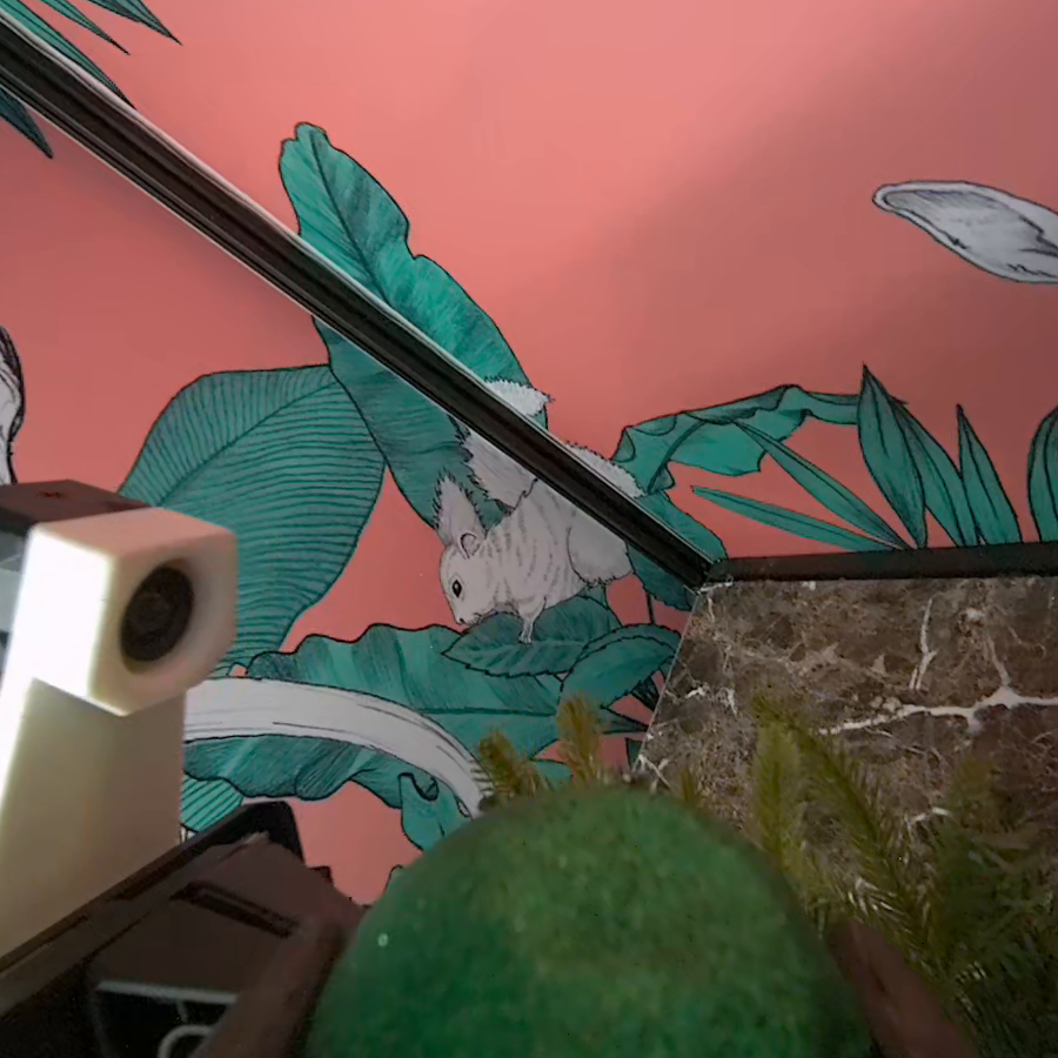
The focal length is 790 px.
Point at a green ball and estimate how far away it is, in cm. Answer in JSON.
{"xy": [587, 1019], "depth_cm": 6.6}
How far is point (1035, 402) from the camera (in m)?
0.473
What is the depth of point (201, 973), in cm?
13.9
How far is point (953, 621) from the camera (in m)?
0.582
